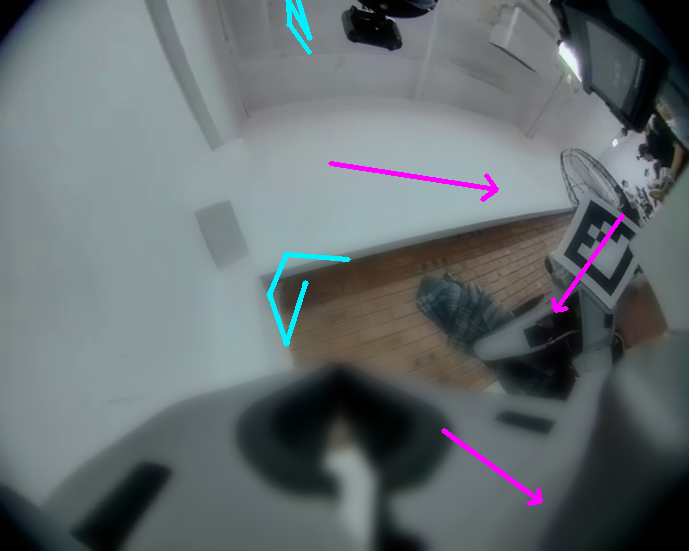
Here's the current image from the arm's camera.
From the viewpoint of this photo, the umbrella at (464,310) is 7.2 inches away.
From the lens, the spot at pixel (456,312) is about 7.4 inches away.
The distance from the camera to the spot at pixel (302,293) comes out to 31.7 inches.
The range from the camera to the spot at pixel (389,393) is 2.7 inches.
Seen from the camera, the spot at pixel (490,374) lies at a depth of 26.9 inches.
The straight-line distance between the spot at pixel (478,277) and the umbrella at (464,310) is 36.5 inches.
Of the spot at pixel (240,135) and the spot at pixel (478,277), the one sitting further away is the spot at pixel (240,135).
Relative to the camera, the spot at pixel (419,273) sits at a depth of 34.0 inches.
